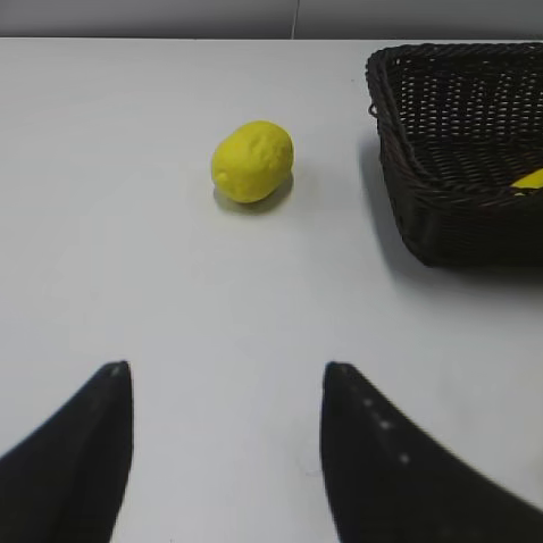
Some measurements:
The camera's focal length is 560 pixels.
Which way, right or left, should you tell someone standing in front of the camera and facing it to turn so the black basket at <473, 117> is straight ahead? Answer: Left
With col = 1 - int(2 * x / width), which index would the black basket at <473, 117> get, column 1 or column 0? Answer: Column 0
